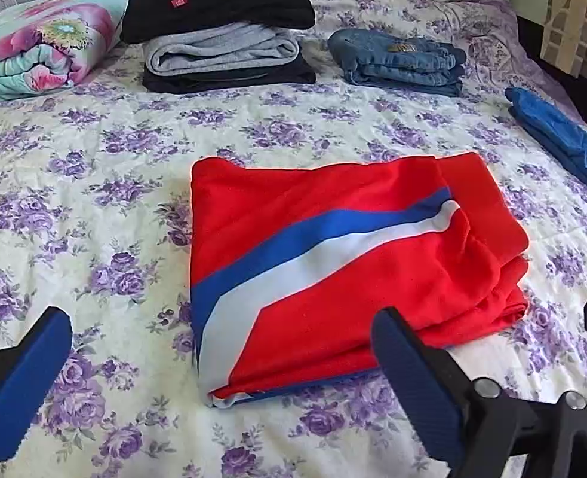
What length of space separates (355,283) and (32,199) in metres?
0.273

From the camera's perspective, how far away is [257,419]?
0.174 m

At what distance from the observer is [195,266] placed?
0.726 feet

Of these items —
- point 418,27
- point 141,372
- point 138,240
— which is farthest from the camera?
point 418,27

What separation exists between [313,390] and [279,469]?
4.8cm

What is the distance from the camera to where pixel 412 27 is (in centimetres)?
69.6

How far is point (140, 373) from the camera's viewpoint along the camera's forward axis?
0.183 meters

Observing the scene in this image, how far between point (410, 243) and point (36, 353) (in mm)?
201

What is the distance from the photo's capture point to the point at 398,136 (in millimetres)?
438

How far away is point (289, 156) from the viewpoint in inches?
14.45

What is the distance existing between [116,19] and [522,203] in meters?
0.737

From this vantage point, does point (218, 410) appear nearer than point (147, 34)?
Yes

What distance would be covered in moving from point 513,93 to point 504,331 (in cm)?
49.8

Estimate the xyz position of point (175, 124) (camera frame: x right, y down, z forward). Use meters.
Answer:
(-0.137, -0.136, 0.402)

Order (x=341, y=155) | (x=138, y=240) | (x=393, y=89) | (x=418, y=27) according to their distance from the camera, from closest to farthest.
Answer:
(x=138, y=240) → (x=341, y=155) → (x=393, y=89) → (x=418, y=27)

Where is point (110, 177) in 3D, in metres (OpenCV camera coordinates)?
(-0.173, -0.057, 0.315)

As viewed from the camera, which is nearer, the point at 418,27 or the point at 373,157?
the point at 373,157

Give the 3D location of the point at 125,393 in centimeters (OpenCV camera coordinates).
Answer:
(-8.7, 8.7, 17.2)

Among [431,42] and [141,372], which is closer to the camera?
[141,372]

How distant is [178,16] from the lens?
1.371 ft

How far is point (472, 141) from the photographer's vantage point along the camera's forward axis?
44.8cm

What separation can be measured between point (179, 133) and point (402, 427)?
36.0 cm

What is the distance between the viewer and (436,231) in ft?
0.773
